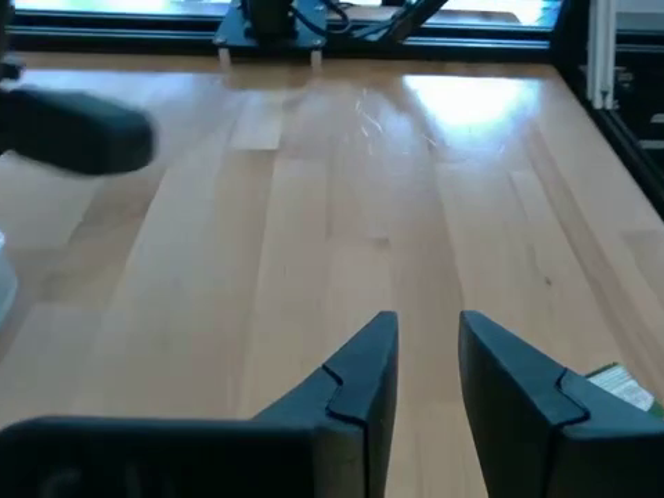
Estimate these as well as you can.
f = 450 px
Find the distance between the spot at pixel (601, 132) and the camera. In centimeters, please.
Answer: I'd estimate 44.3 cm.
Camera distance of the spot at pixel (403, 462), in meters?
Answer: The camera is 0.226 m from the spot at pixel (403, 462).
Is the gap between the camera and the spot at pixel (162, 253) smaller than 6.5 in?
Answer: no
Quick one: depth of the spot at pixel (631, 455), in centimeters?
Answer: It's 3.8 cm away.
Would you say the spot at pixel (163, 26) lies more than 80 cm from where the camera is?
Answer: no
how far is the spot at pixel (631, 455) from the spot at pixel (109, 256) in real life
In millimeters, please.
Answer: They're about 344 mm apart.
